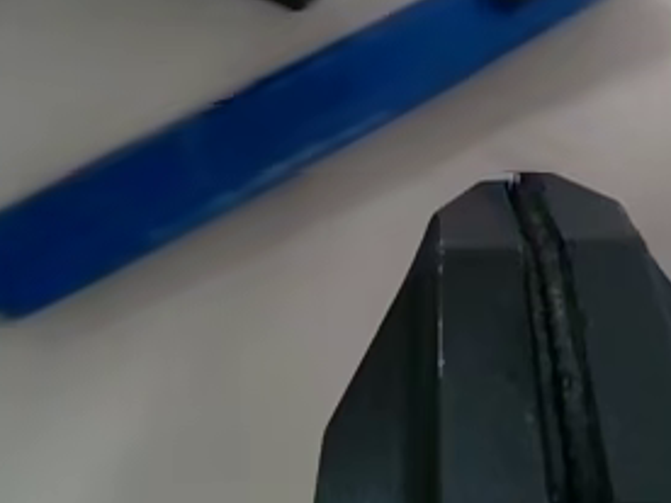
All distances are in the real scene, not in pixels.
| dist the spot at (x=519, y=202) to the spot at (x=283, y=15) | 9.1 cm |
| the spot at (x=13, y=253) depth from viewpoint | 14.0 cm |
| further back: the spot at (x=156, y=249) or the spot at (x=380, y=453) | The spot at (x=156, y=249) |
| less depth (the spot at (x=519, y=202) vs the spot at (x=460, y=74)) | The spot at (x=519, y=202) |
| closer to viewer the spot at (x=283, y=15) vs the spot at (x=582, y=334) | The spot at (x=582, y=334) |
